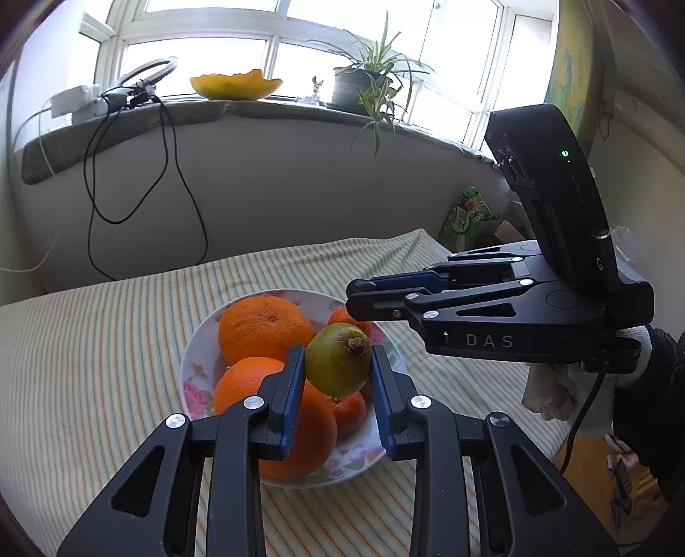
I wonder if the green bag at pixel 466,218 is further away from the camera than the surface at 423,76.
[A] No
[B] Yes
[A]
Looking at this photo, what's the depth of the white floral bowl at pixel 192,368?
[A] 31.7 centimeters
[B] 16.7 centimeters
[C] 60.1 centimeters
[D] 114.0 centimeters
[B]
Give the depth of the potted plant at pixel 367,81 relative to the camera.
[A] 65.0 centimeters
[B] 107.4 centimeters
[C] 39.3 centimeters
[C]
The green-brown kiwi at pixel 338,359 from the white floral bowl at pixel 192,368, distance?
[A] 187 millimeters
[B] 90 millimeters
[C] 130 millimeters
[C]
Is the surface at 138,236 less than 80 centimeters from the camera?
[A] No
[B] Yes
[B]
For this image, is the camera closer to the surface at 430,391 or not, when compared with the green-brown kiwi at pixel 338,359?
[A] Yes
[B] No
[B]
